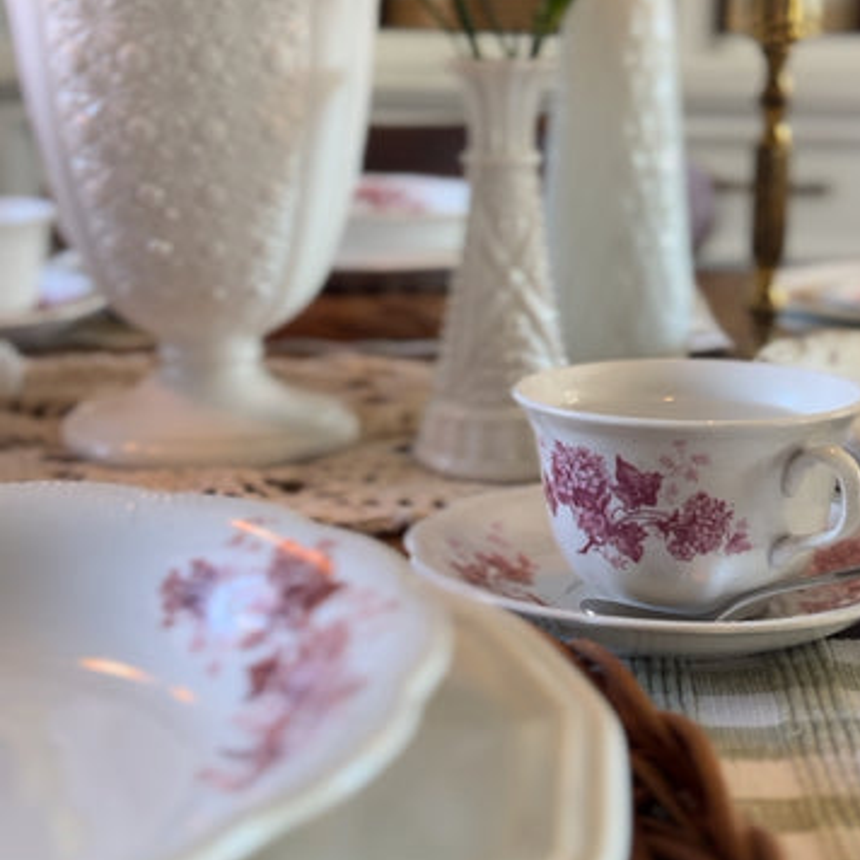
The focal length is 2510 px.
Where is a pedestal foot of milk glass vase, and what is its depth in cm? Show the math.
Position in the image: (208, 416)
Edge pixels: (64, 421), (351, 411)
Apparent size = sqrt((351 - 64)^2 + (421 - 411)^2) = 287 px
Physical size: about 11.3 cm
Distance from the camera = focal length * physical size / apparent size = 2510 * 11.3 / 287 = 98.8 cm
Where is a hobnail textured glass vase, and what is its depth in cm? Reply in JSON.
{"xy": [619, 138], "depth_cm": 103.4}
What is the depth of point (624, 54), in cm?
103.8
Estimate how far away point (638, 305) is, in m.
1.03
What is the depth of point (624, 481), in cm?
74.3
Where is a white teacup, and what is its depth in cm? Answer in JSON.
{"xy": [692, 472], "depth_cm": 73.6}
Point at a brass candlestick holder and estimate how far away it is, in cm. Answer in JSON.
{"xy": [776, 37], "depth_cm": 114.6}
